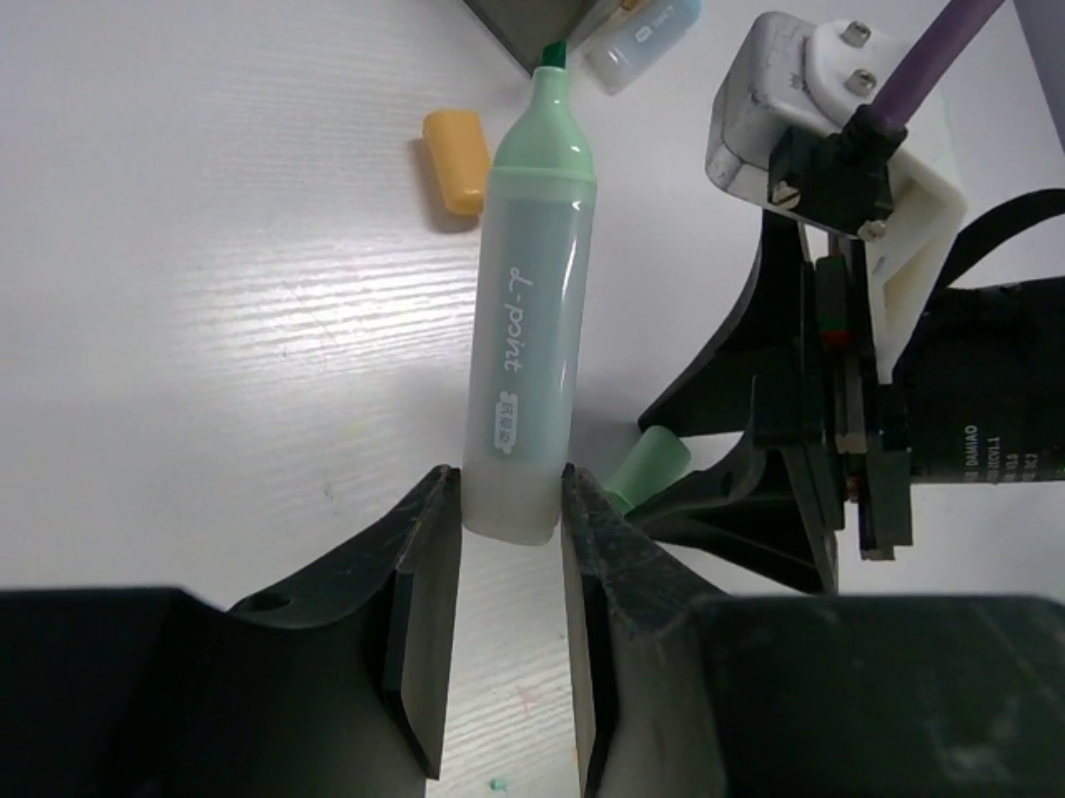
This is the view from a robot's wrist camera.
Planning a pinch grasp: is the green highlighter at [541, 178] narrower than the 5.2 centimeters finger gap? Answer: yes
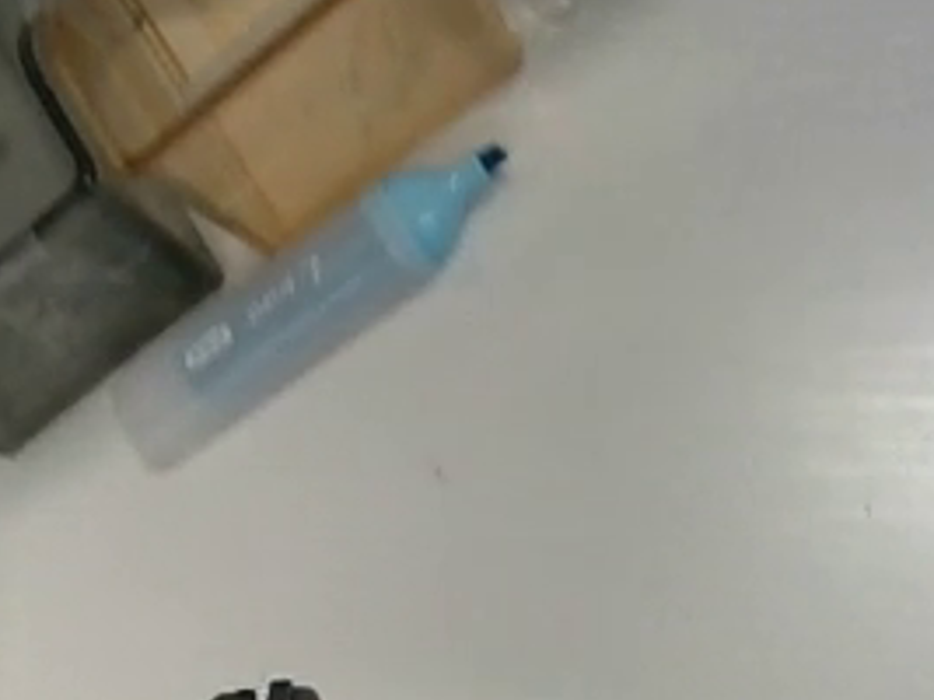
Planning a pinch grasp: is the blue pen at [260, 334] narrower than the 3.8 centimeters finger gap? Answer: yes
